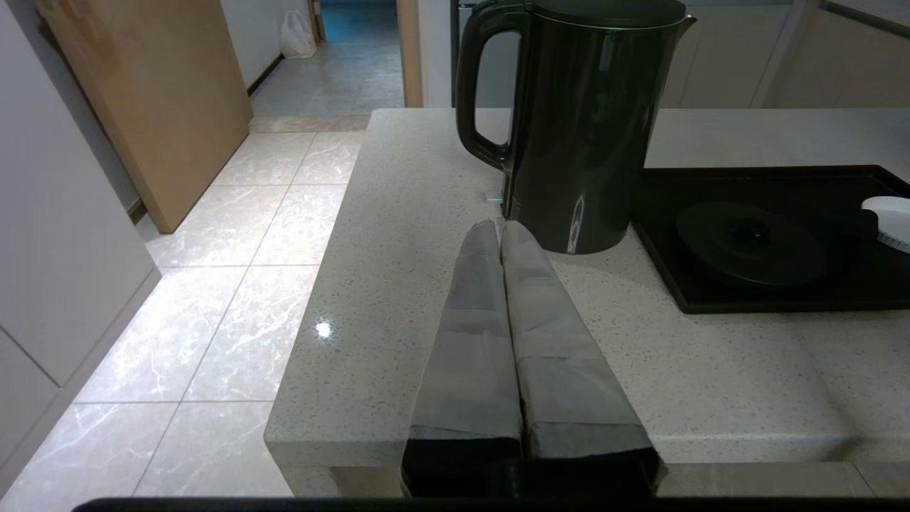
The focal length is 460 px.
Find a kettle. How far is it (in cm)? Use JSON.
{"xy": [583, 128], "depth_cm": 39.8}
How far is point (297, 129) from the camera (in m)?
2.922
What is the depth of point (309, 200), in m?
2.218
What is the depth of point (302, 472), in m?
0.347
